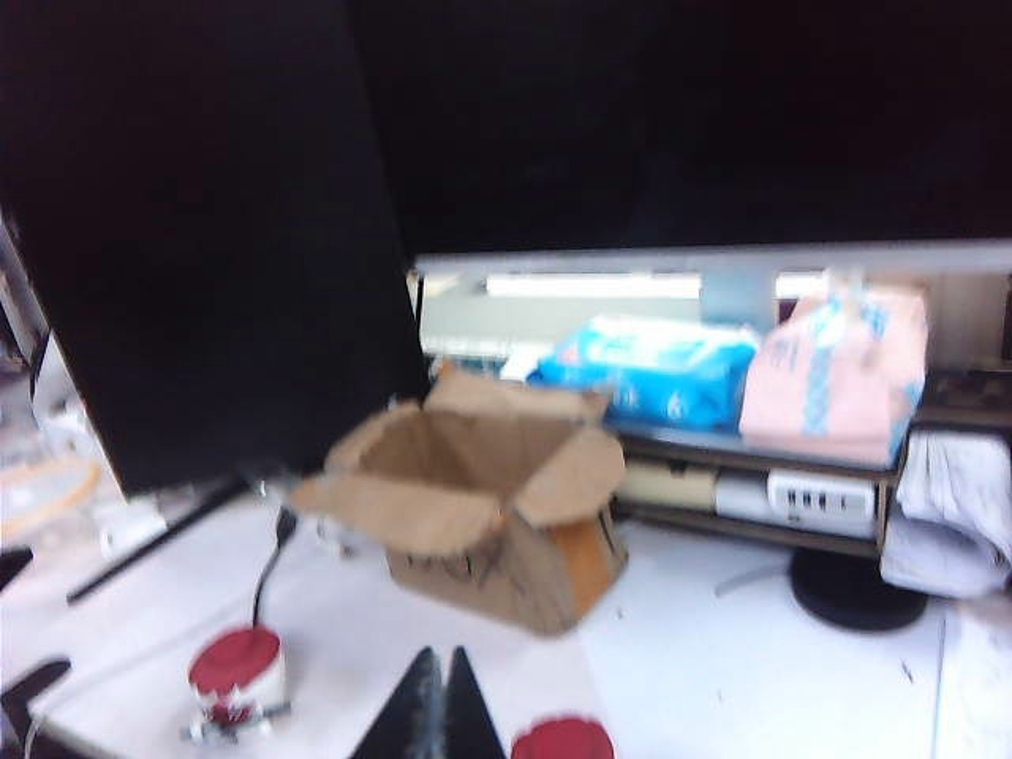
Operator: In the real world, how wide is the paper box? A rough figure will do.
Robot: 264 mm
